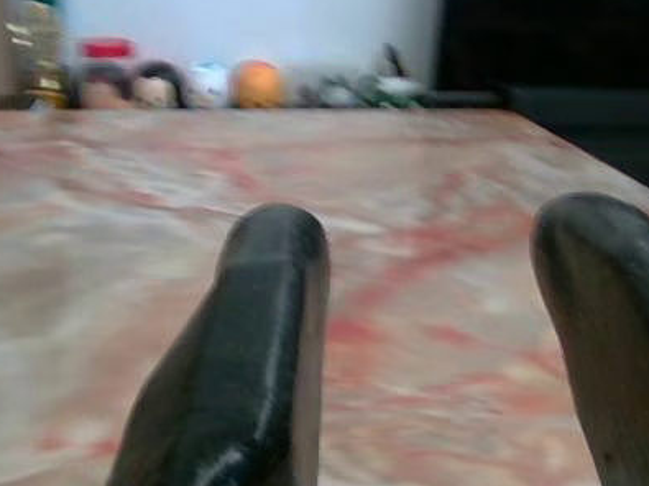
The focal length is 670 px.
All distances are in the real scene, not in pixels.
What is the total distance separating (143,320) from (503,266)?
9.75 inches

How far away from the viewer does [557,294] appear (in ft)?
0.32

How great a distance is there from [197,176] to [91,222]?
0.462 feet

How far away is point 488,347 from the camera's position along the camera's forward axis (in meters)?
0.37

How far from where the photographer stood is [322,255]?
93 millimetres

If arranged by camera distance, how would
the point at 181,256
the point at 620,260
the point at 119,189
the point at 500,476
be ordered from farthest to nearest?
the point at 119,189 → the point at 181,256 → the point at 500,476 → the point at 620,260

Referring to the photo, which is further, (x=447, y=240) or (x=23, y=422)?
(x=447, y=240)

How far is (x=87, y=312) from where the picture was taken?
0.39m

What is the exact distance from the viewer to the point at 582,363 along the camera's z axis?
0.09 meters

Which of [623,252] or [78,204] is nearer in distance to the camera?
[623,252]

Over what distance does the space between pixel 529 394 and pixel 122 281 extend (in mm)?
258

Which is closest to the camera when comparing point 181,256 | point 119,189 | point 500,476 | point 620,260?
point 620,260

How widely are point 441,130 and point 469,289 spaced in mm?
480

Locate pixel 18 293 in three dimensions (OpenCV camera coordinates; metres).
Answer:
(-0.188, 0.031, 0.410)

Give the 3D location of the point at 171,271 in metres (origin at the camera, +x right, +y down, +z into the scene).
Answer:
(-0.101, 0.020, 0.441)

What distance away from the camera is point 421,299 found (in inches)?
16.42

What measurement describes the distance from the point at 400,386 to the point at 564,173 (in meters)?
0.45

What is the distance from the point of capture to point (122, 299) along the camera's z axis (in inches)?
15.92

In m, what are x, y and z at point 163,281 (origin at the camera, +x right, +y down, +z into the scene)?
(-0.104, 0.025, 0.429)

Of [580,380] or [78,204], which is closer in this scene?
[580,380]

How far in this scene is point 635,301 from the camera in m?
0.07

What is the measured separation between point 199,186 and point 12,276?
0.693 ft

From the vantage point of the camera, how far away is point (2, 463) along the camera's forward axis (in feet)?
0.90
